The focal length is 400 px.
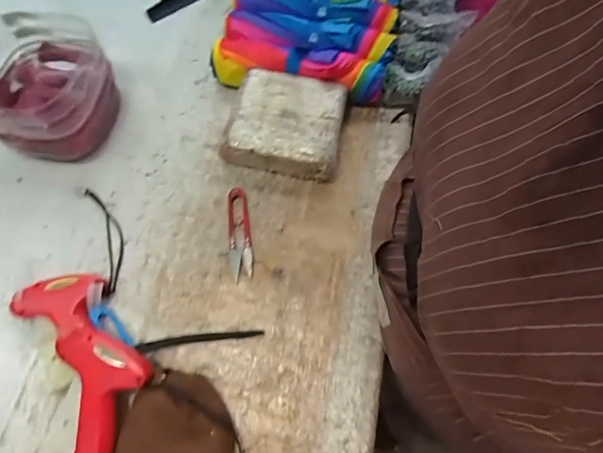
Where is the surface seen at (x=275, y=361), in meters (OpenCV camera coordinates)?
(-0.028, 0.147, 0.443)

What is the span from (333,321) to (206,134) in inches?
11.86

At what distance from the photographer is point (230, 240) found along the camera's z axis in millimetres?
496

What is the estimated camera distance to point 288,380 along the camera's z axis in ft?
1.43

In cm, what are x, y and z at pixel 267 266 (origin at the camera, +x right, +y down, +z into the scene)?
(-4.0, 4.8, 48.0)

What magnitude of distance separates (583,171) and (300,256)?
33.8 cm

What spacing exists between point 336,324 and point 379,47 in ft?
1.20

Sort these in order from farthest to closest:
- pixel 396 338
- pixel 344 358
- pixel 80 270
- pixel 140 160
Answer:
1. pixel 140 160
2. pixel 80 270
3. pixel 344 358
4. pixel 396 338

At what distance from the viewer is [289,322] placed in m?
0.46

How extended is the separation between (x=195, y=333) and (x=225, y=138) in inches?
9.39

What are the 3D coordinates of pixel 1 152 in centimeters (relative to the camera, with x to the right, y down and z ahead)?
(-40.9, -10.0, 55.5)

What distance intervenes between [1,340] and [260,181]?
0.35m

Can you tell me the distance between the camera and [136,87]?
59.0 cm

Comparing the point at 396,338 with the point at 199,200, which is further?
the point at 199,200

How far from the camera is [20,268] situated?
498mm

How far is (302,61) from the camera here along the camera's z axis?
0.54 metres

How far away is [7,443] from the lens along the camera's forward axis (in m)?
0.42

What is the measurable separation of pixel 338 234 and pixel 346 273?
0.05 meters

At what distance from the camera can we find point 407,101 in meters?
0.54

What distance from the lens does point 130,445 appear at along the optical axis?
0.38m

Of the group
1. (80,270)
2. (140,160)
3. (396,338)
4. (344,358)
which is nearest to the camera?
(396,338)

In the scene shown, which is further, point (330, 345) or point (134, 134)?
point (134, 134)

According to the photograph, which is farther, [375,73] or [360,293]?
[375,73]
